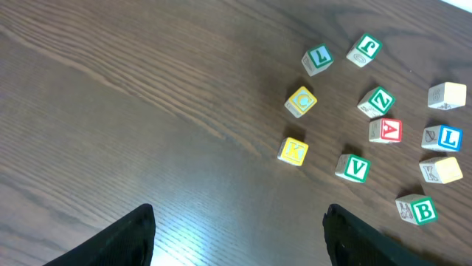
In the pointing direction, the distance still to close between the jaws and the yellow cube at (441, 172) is 0.19 m.
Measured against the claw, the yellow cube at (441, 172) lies right.
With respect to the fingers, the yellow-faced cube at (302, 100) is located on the right.
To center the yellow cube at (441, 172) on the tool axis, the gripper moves 0.27 m to the right and 0.12 m down.
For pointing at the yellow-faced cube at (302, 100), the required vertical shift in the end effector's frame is down.
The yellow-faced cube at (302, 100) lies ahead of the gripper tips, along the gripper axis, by 0.24 m.
